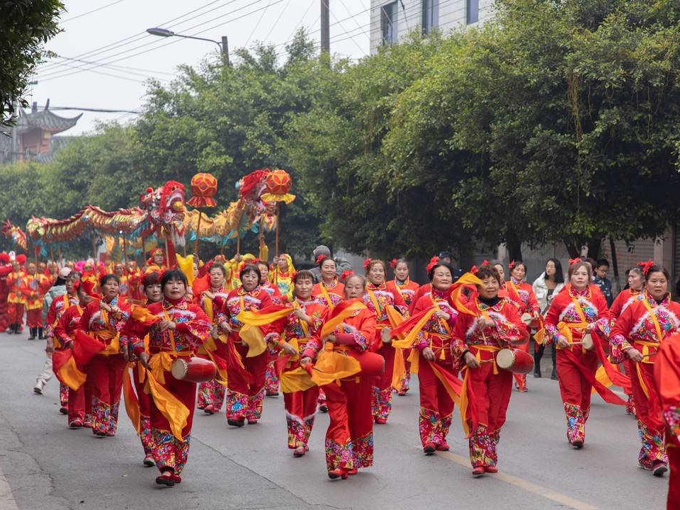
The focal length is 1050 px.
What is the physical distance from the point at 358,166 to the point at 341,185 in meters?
0.97

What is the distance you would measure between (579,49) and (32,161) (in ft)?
194

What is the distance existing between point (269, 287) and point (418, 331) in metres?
2.50

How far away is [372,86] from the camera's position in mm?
22992

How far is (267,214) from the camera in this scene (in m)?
18.5

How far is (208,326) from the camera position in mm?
8274

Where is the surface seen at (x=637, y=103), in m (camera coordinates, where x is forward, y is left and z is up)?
(15.22, -4.32, 2.19)

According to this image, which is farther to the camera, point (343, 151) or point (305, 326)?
point (343, 151)

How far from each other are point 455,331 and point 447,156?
1142cm

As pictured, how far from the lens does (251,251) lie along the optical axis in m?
32.7

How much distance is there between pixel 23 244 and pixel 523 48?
813 inches

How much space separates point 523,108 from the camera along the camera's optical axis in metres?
16.4

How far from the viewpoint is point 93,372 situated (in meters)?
10.2

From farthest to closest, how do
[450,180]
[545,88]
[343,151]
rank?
[343,151], [450,180], [545,88]

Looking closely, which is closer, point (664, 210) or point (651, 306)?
point (651, 306)

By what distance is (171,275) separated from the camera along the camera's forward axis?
8.25m

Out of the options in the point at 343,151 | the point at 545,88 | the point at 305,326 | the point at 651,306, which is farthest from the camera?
the point at 343,151

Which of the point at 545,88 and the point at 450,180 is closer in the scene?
the point at 545,88

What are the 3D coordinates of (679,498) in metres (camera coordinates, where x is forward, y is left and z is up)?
(4.49, -1.45, -1.04)

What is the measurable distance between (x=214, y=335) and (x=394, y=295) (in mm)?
2110

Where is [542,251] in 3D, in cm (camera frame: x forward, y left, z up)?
(2601, -500, 8)

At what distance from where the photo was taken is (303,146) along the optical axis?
25281 millimetres

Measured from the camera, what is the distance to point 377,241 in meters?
23.6
